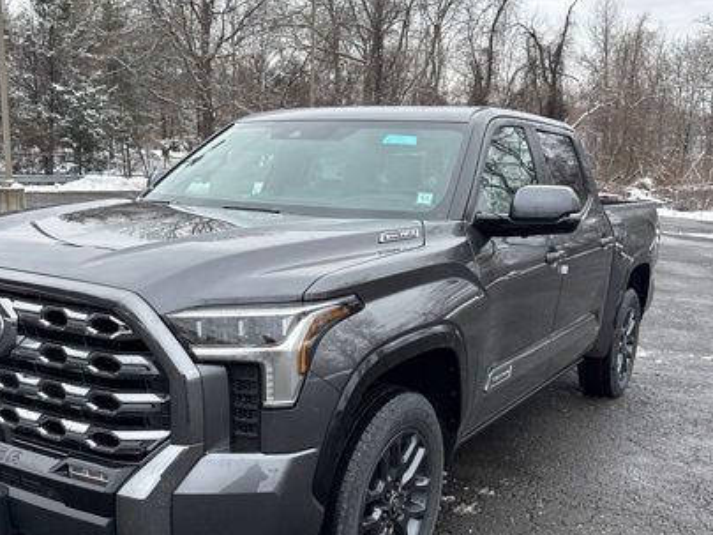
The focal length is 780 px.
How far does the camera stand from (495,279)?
3.43 m

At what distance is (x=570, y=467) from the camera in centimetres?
448

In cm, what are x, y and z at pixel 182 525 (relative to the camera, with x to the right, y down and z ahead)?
(-49, 73, 215)

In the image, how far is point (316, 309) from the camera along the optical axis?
236 centimetres

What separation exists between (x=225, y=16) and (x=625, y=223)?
33.5 metres

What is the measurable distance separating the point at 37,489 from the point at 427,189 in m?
2.05

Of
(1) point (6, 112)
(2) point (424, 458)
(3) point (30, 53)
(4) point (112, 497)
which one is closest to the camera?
(4) point (112, 497)

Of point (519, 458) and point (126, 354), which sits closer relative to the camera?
point (126, 354)

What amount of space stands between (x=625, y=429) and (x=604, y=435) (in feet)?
0.75

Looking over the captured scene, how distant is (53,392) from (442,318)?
1411 mm

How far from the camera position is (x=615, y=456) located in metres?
4.70

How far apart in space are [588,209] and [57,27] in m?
40.6

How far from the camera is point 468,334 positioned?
316 cm

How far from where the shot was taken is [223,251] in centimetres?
246

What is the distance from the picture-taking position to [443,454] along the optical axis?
312 cm

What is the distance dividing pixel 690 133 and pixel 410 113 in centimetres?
5622

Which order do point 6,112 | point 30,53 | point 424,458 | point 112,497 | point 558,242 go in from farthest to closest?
point 30,53 → point 6,112 → point 558,242 → point 424,458 → point 112,497

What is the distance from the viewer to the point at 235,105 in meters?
36.7

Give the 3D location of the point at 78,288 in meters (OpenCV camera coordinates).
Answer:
(-0.80, 0.06, 2.21)

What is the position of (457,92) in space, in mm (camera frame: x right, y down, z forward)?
(6985, -12081, 56112)

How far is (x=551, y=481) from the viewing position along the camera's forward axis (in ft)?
13.9

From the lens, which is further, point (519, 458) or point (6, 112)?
point (6, 112)

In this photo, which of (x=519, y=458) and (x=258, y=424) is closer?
(x=258, y=424)
